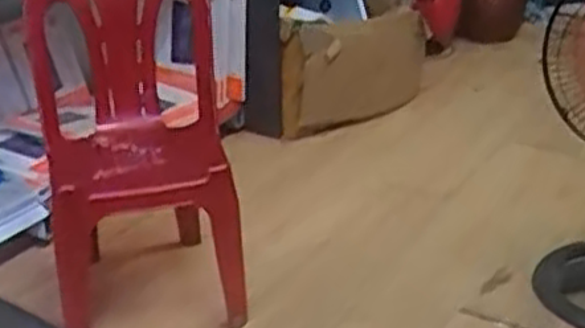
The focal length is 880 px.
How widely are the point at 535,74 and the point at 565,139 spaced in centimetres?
41.5

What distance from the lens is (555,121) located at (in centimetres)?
211.5

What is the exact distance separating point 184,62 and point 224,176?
3.034 ft

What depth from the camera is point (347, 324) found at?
6.218 ft

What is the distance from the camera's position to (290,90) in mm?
2320

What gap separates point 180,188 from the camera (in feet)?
5.05

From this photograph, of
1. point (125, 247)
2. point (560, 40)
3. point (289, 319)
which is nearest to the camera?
point (289, 319)

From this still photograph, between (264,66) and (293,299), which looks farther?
(264,66)

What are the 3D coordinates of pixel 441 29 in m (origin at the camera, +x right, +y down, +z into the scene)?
(0.475, -0.429, 2.785)

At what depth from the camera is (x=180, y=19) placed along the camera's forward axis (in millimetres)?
2360

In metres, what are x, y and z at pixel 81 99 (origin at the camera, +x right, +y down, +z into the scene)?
(-0.535, -0.163, 2.261)

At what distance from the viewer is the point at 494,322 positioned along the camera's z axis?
5.362ft

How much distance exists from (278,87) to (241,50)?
13.8 centimetres

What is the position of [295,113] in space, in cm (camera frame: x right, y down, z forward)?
(0.9, -13.8, 239.1)

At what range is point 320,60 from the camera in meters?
2.37

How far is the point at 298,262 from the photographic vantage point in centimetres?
204.0

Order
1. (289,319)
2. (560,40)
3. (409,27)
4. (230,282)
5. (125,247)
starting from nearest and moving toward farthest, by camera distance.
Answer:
(230,282) → (289,319) → (125,247) → (560,40) → (409,27)

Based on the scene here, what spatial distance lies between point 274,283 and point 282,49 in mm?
670

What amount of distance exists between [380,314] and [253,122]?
70.3 cm

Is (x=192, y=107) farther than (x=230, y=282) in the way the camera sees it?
Yes

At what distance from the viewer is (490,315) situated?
5.456 ft

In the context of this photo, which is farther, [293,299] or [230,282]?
[293,299]

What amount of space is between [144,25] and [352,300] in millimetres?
745
